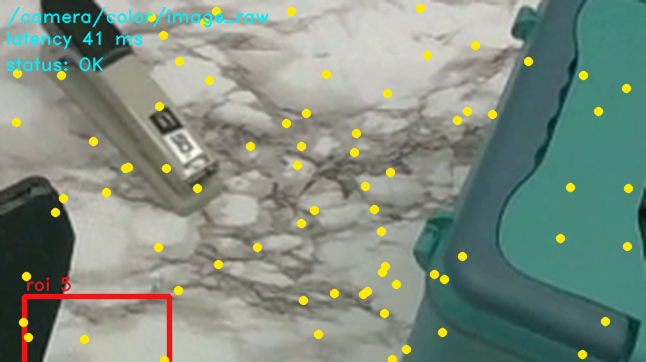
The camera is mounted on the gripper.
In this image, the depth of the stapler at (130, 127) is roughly 549 mm.
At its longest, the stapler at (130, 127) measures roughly 147 mm.
